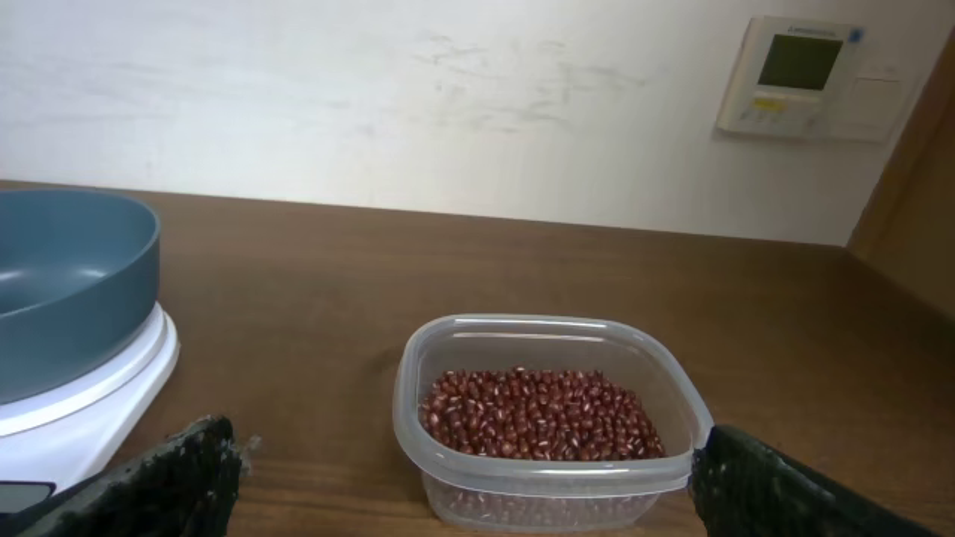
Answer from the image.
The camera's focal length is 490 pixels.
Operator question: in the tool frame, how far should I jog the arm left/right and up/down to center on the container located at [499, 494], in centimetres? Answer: 1.2 right / 12.3 down
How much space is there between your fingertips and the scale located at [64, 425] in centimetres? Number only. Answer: 28.2
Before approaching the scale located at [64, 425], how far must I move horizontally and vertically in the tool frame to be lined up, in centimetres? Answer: 22.3 left / 11.5 down
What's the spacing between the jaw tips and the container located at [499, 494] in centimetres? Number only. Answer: 15.5
